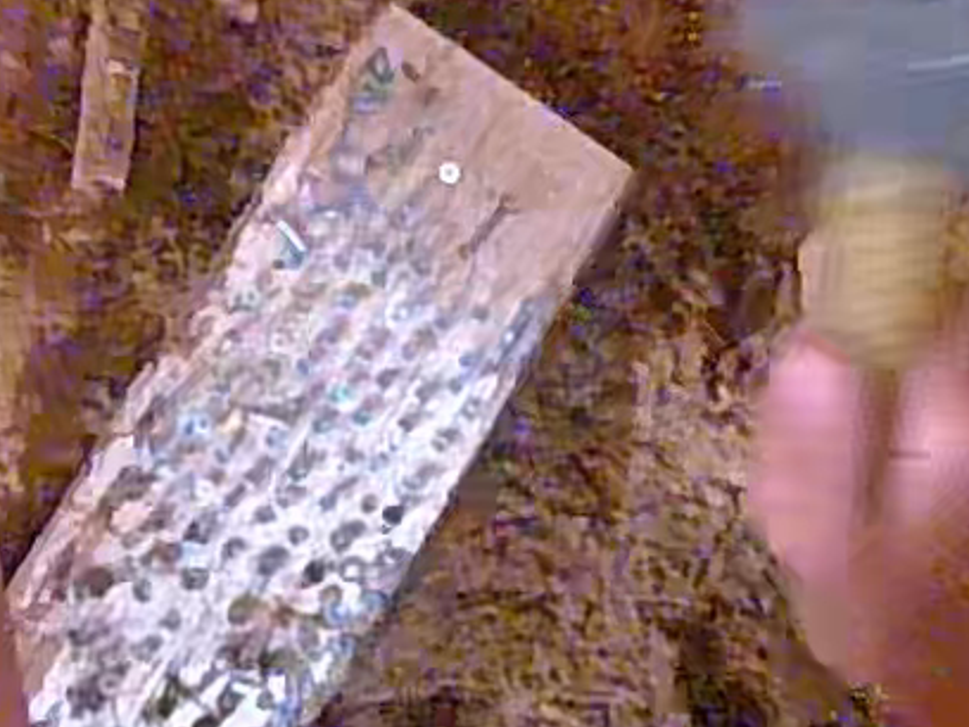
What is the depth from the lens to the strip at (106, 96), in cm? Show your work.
Opposite edges: (114, 8), (95, 195)
Actual size parallel to the image plane ≈ 6.6 cm
Size in pixels = √((114 − 95)² + (195 − 8)²) = 188 px
Focal length ≈ 1460 px
Distance = focal length × actual size ÷ size in pixels = 1460 × 6.6 ÷ 188 = 51.3 cm
